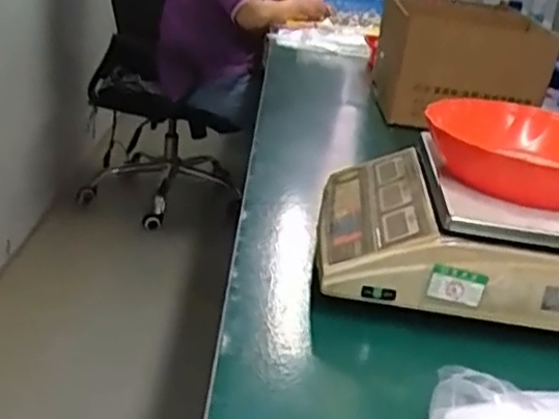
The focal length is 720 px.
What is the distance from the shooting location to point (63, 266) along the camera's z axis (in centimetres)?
219.2

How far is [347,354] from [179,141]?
2.132 meters

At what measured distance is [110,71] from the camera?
2494mm

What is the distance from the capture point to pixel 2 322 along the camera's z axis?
193.3 centimetres

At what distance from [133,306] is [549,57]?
1.368m

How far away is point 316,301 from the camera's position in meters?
0.635

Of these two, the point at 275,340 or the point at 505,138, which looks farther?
the point at 505,138

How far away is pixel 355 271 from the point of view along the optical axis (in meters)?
0.616

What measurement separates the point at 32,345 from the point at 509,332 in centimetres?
156.3

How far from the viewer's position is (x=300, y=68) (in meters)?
1.704

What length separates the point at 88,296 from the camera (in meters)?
2.152

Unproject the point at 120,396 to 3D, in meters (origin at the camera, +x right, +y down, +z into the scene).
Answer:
(-0.401, 0.475, 1.857)

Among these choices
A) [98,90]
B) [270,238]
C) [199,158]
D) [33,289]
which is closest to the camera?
[270,238]

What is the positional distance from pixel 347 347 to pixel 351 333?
0.013 metres

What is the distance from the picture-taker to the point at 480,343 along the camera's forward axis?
61.6 centimetres

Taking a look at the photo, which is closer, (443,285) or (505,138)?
(443,285)

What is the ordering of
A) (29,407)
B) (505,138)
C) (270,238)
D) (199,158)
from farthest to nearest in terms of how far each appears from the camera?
1. (199,158)
2. (29,407)
3. (270,238)
4. (505,138)

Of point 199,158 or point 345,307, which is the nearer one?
point 345,307

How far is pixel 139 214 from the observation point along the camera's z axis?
8.738 ft

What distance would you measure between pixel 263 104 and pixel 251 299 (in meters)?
0.740

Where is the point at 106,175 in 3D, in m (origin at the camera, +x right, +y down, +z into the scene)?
(-0.638, -0.124, 2.719)

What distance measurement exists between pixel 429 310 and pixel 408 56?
26.38 inches

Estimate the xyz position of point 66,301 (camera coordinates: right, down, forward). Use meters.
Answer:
(-0.597, 0.259, 2.075)
